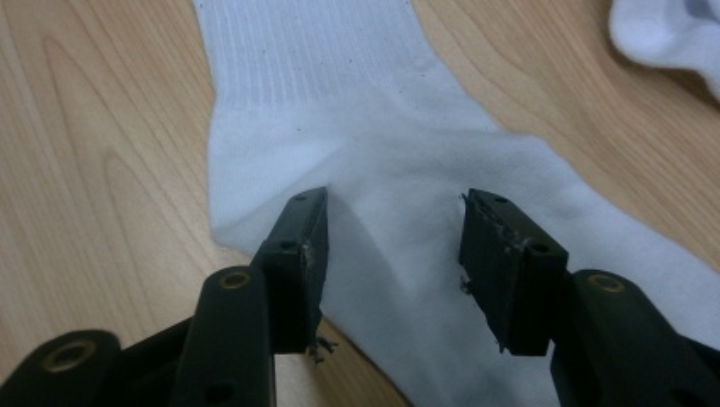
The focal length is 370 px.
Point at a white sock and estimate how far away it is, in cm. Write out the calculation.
Pixel: (345, 114)
Edge pixels: (329, 317), (497, 128)
Apparent size = √((497 - 329)² + (317 - 128)²) = 253 px
Actual size ≈ 7.9 cm
Distance from the camera = focal length · actual size / apparent size = 370 · 7.9 / 253 = 11.6 cm
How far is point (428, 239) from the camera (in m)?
0.096
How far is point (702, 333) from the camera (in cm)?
10.4
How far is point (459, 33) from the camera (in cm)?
12.7
